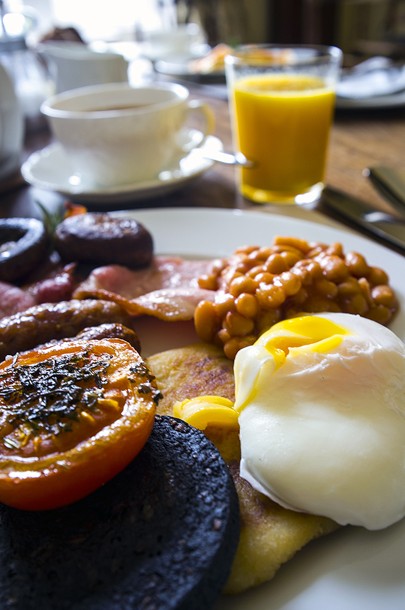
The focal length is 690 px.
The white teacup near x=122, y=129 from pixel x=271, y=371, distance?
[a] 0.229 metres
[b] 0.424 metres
a

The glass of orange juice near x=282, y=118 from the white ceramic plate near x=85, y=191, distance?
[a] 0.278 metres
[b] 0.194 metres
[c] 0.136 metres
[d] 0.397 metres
c

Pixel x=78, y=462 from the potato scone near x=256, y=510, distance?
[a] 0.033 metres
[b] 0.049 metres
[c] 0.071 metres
c

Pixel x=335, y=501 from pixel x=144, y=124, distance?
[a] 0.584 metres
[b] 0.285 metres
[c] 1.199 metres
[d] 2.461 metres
b

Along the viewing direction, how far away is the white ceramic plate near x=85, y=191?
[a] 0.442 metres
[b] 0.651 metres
a

